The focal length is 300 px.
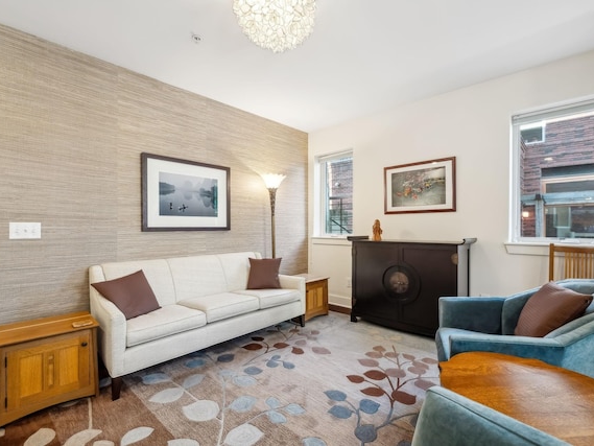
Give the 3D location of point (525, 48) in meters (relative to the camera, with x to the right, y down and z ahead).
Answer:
(1.92, -1.46, 2.47)

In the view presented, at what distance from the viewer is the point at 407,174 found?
3642 millimetres

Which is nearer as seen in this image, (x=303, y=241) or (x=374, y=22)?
(x=374, y=22)

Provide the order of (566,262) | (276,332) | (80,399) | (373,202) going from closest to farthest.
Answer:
(80,399) < (566,262) < (276,332) < (373,202)

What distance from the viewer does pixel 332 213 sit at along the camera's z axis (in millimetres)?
4618

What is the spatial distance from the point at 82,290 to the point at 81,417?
1071 millimetres

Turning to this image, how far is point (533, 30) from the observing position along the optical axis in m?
2.24

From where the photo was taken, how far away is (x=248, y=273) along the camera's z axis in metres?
3.57

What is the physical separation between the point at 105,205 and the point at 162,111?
111 centimetres

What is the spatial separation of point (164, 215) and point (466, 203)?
10.5 ft

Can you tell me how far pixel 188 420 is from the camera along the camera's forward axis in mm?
1839

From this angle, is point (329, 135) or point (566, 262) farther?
point (329, 135)

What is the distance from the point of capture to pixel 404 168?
3.66m

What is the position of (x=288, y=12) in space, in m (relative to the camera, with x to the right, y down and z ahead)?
(-0.05, -1.24, 1.77)

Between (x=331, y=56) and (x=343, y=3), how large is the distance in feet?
2.03

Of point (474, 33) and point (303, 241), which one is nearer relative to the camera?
point (474, 33)

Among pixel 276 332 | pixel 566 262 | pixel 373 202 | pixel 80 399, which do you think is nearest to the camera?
pixel 80 399

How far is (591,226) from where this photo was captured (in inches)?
102

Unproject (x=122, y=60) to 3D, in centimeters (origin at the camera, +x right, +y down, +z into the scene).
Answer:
(-156, -146, 275)

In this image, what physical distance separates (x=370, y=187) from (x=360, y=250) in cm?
92

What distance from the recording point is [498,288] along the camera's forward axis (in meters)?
2.97

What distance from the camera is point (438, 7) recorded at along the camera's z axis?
202 centimetres

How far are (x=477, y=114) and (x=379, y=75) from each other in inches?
44.7
